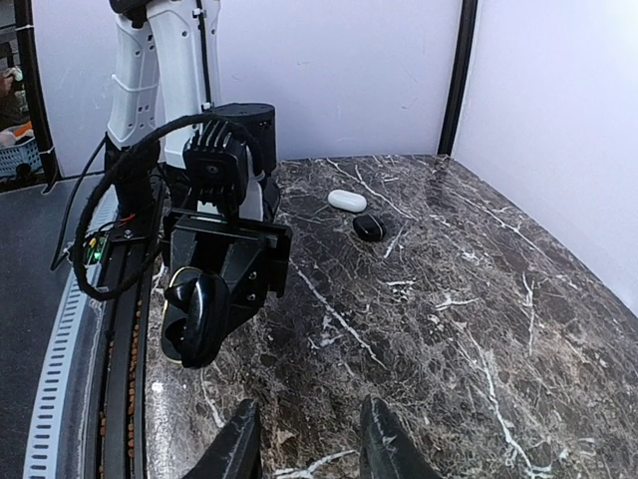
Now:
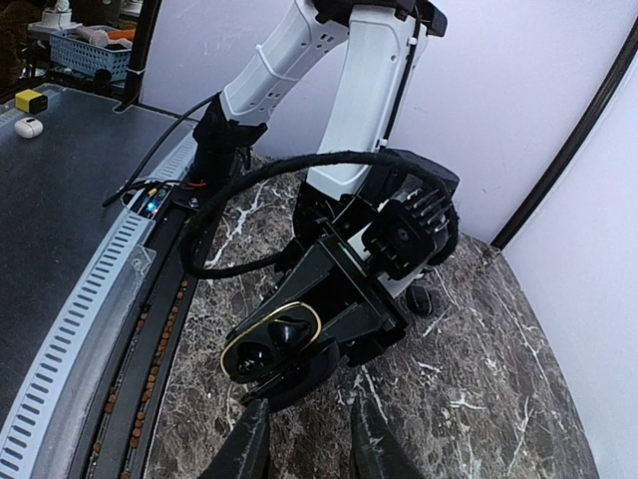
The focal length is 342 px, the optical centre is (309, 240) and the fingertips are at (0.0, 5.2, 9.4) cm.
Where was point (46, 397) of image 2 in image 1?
[49, 442]
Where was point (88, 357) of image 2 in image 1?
[74, 395]
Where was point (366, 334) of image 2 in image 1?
[256, 259]
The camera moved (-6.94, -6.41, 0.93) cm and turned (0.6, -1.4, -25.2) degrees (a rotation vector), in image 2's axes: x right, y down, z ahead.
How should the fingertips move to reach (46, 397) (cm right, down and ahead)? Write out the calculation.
Match in image 1: (49, 442)
Lens distortion: too large to triangulate
Estimated depth ≈ 21.0 cm
Right of the camera ≈ -22.5 cm
Down from the camera ≈ 13.4 cm
Offset = (right, down, depth) - fingertips = (-22.5, 13.4, 21.0) - (0.0, 5.2, 9.4) = (-22.5, 8.2, 11.6) cm
Is that point where the fingertips would close? no
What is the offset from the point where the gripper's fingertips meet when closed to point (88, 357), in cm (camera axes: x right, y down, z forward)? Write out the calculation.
Match in image 1: (74, 395)
Lens distortion: too large to triangulate
Estimated depth ≈ 25.7 cm
Right of the camera ≈ -20.4 cm
Down from the camera ≈ 10.8 cm
Offset = (right, down, depth) - fingertips = (-20.4, 10.8, 25.7) - (0.0, 5.2, 9.4) = (-20.4, 5.6, 16.3) cm
Is that point where the fingertips would close? no
